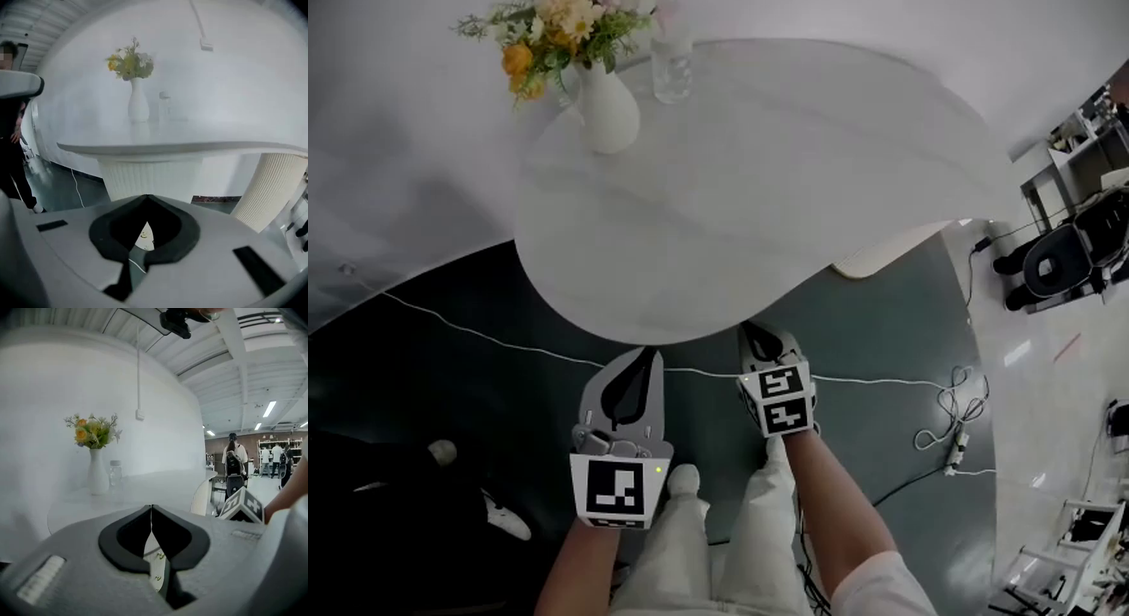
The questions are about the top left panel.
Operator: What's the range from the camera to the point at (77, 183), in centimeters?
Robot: That's 95.7 centimeters.
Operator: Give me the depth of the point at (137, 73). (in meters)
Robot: It's roughly 0.309 meters from the lens.
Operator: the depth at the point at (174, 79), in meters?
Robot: Its depth is about 0.513 meters.
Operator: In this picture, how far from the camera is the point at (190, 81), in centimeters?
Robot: 49.7 centimeters or so.
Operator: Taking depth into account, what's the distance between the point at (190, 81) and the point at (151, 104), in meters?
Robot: I'd say 0.318 meters.
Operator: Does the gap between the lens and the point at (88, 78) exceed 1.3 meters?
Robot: No
